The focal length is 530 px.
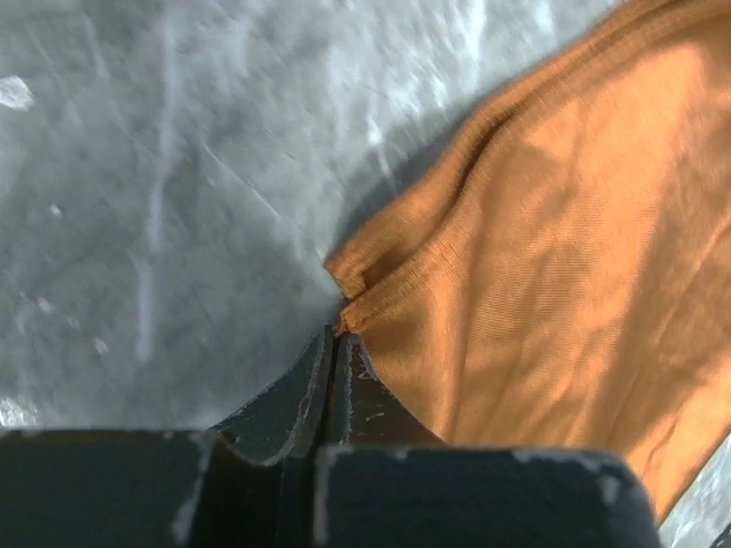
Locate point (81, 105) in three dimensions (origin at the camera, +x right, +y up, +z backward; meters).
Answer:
(-0.061, 0.036, -0.113)

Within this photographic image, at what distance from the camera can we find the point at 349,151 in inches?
5.80

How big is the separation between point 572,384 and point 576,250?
5.8 cm

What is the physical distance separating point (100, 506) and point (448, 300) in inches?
5.76

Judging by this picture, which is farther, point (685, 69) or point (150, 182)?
point (685, 69)

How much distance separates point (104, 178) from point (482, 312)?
125mm

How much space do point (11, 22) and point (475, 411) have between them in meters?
0.18

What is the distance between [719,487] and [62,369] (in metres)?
0.39

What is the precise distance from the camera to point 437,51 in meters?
0.15

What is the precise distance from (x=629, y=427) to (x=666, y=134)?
138 millimetres

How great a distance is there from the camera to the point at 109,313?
5.02 inches

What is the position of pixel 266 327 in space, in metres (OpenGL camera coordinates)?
(-0.028, -0.015, -0.149)

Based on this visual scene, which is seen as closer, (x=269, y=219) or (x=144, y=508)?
(x=144, y=508)

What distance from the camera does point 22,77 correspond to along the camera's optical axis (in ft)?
0.35

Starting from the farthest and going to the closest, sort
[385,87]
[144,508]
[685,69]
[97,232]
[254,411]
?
[685,69]
[385,87]
[97,232]
[254,411]
[144,508]

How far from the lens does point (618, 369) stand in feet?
0.76

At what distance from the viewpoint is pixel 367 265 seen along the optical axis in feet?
0.52

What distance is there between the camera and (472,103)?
163mm

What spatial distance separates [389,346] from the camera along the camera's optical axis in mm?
166

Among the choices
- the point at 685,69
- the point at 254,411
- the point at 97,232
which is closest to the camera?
the point at 254,411

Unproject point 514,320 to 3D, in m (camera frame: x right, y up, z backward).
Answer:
(0.055, -0.017, -0.196)

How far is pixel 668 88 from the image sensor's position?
195 mm
